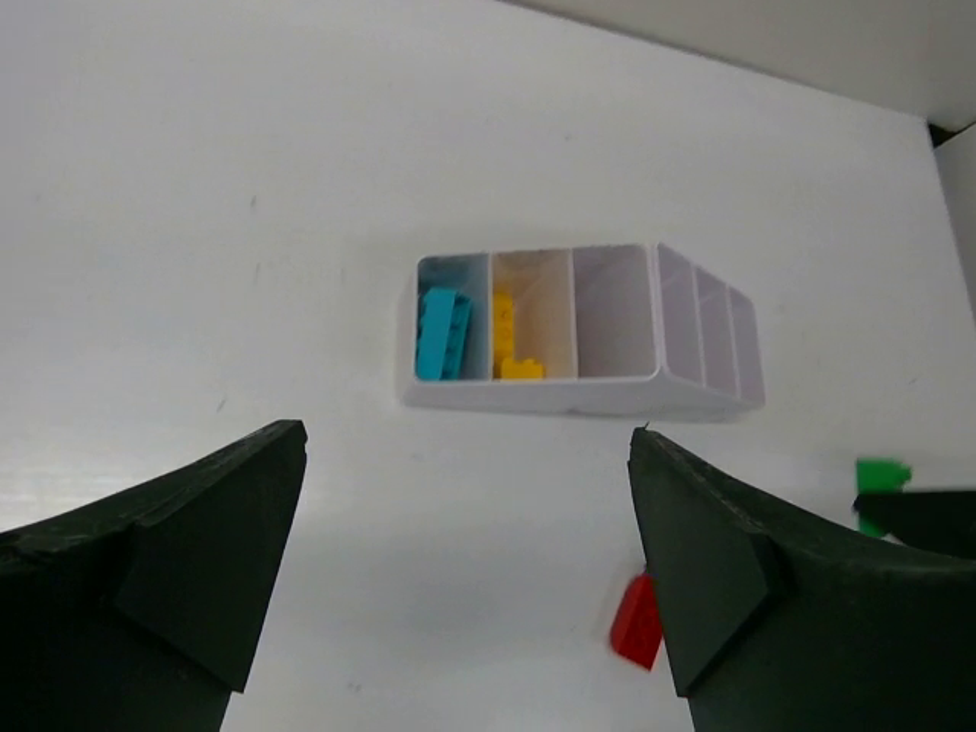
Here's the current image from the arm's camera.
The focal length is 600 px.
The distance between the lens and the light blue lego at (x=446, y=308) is 40 centimetres.
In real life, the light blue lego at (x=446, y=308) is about 6 centimetres long.
